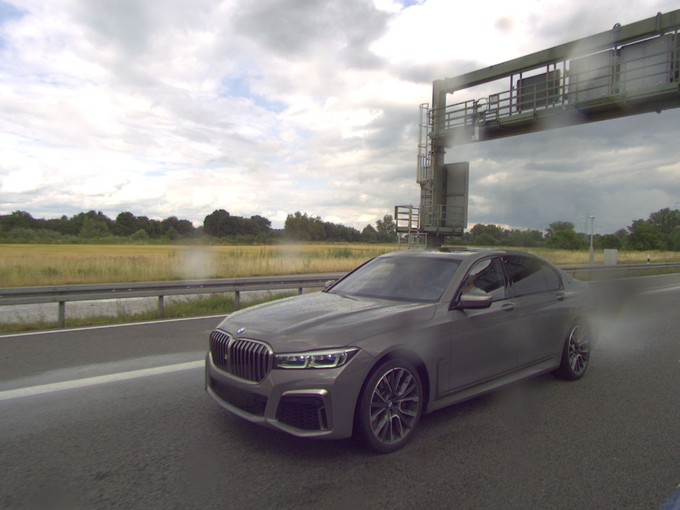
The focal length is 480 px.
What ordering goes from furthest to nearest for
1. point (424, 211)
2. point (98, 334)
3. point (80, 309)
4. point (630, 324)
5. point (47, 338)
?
1. point (424, 211)
2. point (80, 309)
3. point (630, 324)
4. point (98, 334)
5. point (47, 338)

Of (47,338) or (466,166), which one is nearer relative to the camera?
(47,338)

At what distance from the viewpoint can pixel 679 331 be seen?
9.02 m

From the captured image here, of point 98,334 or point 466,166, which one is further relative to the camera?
point 466,166

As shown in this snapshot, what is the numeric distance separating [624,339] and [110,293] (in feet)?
31.3

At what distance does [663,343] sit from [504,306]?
4950mm

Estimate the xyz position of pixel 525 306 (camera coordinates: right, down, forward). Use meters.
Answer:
(1.83, 0.49, 4.84)

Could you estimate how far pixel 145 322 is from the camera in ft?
29.7

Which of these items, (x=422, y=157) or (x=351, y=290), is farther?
(x=422, y=157)

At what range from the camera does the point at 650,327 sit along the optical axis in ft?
30.7

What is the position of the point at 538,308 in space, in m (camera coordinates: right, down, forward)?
(2.02, 0.52, 5.00)

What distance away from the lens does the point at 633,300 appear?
47.1ft

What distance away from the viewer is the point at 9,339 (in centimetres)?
719

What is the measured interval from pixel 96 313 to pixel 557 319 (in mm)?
9357

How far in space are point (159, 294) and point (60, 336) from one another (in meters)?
2.86

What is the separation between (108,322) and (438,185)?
17211 millimetres

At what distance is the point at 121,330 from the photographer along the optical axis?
811 centimetres

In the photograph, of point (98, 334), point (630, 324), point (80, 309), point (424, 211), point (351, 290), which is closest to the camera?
point (351, 290)

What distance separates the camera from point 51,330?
8068 mm

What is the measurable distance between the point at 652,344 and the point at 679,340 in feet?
2.70

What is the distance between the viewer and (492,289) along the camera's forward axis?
5092 mm

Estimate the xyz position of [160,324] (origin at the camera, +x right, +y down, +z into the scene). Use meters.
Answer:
(-3.42, 1.27, 8.88)

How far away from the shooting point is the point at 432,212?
75.7 feet
